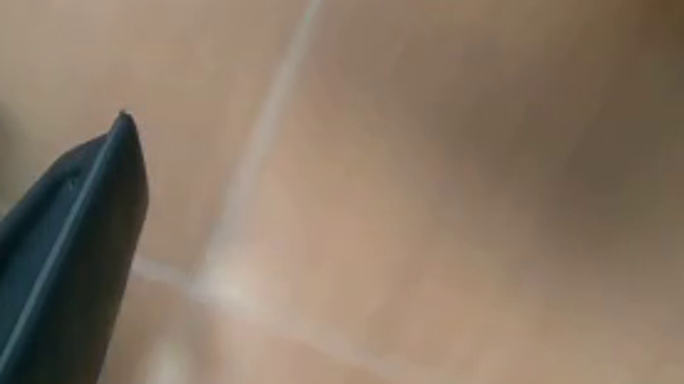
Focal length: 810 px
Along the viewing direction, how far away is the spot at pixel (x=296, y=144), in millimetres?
Roughly 621 mm.

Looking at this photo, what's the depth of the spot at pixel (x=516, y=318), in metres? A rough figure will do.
Roughly 0.64 m.

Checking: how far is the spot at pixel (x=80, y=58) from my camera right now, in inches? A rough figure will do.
Roughly 24 in.

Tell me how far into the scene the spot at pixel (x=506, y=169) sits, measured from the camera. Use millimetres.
Roughly 613 mm.

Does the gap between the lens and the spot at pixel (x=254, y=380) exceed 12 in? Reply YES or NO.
YES.

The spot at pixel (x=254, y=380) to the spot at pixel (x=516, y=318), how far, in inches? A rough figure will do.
Roughly 9 in.

